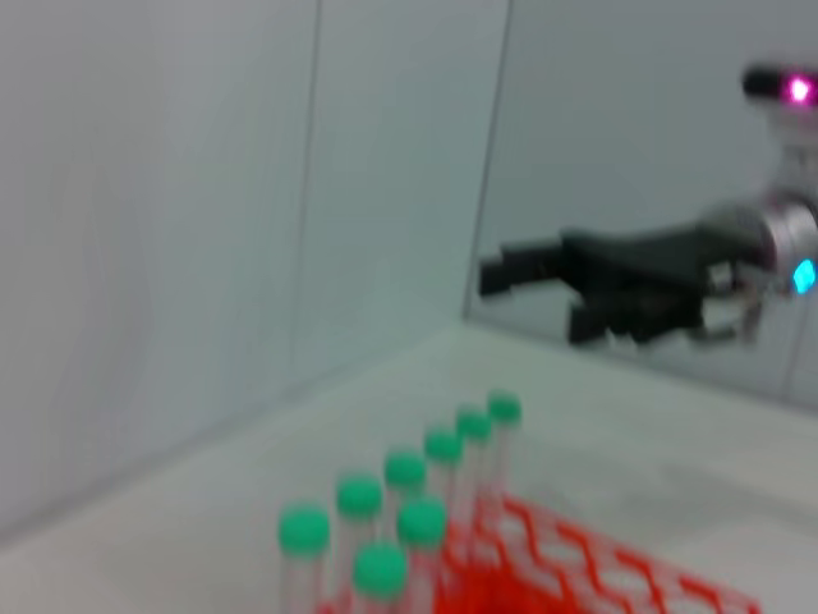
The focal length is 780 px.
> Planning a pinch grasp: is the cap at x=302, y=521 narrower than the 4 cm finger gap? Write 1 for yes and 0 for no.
1
